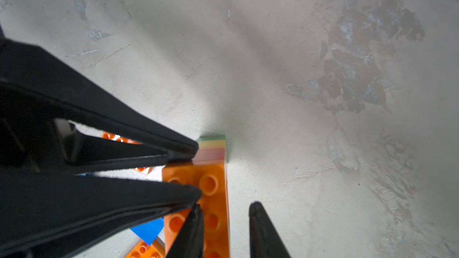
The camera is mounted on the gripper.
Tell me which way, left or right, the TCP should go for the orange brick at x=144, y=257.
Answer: Left.
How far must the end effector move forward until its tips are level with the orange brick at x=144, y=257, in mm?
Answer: 67 mm.
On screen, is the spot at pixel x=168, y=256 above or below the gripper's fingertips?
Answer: Below.
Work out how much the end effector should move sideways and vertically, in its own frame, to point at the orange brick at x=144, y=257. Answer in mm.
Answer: Left 95 mm, down 160 mm.
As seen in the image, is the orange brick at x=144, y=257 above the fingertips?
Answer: No.
